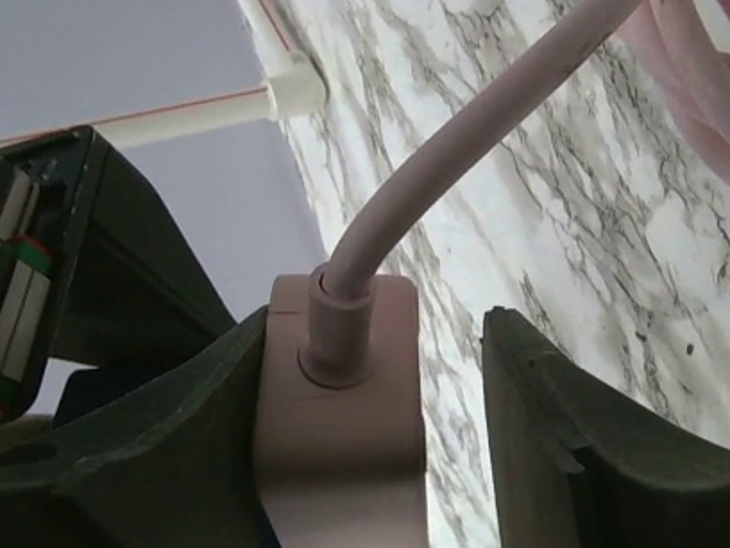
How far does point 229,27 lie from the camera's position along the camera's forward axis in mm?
730

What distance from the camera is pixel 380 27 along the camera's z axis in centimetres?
44.7

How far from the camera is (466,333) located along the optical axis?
47.4 cm

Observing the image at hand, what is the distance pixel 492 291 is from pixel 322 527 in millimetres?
314

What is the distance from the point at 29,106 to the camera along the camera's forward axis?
659mm

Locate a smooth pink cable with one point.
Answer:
(704, 11)

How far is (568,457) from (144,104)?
2.256 feet

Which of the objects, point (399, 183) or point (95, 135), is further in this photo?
point (95, 135)

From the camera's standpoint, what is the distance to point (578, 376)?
0.326 feet

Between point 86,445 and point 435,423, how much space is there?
513 mm

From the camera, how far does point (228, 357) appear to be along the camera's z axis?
11.2 centimetres

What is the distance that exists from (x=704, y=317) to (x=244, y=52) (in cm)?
58.0

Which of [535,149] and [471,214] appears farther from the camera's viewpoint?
[471,214]

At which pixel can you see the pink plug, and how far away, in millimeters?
(348, 495), 113 millimeters

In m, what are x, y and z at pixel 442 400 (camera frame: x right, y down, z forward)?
(0.061, 0.097, 0.545)

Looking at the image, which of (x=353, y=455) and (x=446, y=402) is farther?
(x=446, y=402)

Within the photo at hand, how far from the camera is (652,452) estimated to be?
0.072 metres

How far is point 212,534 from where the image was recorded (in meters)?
0.095

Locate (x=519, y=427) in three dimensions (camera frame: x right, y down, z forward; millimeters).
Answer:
(22, 21, 97)
